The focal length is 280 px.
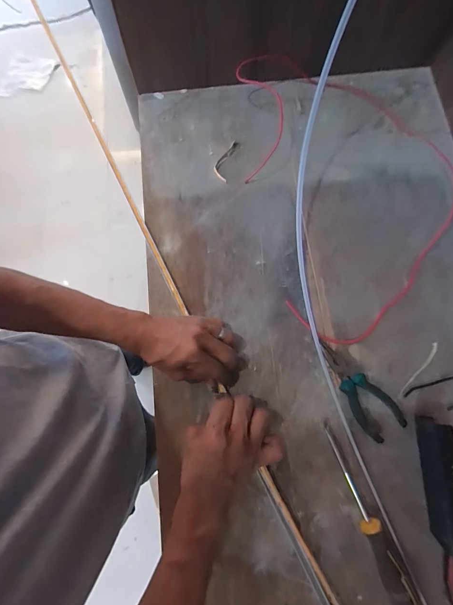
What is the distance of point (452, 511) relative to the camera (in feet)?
1.192

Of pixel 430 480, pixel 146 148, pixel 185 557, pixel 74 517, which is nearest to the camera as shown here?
pixel 74 517

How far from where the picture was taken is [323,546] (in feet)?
1.283

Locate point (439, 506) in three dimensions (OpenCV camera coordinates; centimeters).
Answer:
(25.4, 24.3, 37.2)

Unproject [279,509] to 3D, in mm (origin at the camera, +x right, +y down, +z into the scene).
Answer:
(68, 273, 396)

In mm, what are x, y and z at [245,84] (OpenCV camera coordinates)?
(32, -396, 493)

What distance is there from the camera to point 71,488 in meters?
0.269

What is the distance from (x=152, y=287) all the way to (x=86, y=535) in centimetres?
29.6

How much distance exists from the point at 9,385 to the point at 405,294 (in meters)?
0.522

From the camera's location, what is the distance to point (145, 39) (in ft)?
1.321

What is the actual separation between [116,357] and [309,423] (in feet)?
1.133

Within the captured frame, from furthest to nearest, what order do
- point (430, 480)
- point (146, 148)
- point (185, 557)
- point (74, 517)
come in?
point (146, 148) → point (430, 480) → point (185, 557) → point (74, 517)

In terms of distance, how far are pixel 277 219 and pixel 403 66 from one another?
0.384 meters

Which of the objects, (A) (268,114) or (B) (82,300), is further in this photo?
(A) (268,114)

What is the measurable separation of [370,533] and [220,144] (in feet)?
1.970

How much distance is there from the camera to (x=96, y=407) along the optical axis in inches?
14.89

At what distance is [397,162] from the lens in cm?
48.9

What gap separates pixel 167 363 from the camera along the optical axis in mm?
351

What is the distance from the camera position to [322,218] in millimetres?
462

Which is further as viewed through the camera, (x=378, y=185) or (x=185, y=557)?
(x=378, y=185)

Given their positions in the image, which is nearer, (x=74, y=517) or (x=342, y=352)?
(x=74, y=517)

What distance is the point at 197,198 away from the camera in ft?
1.510

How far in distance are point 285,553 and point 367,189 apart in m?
0.542
